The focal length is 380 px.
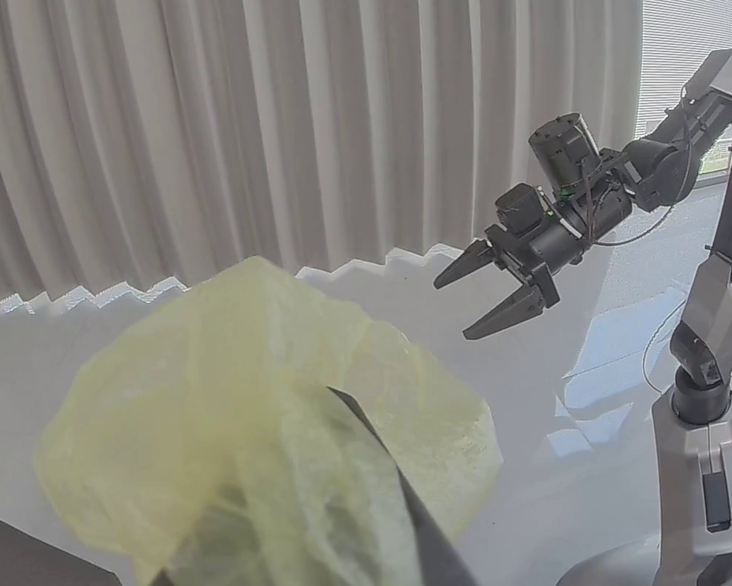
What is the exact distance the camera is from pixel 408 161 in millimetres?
1374

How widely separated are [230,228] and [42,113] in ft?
2.775

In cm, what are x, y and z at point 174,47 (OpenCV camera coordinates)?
(-62.4, -79.4, 97.5)

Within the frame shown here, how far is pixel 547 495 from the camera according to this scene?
0.835 meters

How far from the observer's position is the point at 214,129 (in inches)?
45.07

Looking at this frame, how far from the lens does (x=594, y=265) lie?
4.878ft

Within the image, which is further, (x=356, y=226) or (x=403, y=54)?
(x=356, y=226)

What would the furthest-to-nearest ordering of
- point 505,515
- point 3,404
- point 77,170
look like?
point 77,170 > point 3,404 > point 505,515

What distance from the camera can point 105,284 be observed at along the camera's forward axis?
1431mm

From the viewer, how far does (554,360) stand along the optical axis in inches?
45.02

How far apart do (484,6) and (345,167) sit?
2.572ft

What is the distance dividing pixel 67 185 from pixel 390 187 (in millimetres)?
1278

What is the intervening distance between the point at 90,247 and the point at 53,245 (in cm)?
18.8

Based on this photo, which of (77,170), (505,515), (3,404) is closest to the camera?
(505,515)

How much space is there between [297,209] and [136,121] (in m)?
0.686

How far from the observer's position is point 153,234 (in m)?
1.380

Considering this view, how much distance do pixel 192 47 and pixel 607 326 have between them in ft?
5.438

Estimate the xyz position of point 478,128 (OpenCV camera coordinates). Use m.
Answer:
(0.440, -0.596, 1.334)

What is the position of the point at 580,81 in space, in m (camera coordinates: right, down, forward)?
(0.888, -0.774, 1.277)

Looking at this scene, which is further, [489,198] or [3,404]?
[489,198]

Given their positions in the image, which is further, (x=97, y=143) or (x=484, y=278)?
(x=484, y=278)

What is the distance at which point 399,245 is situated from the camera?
1632 mm

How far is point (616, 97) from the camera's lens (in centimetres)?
132.7
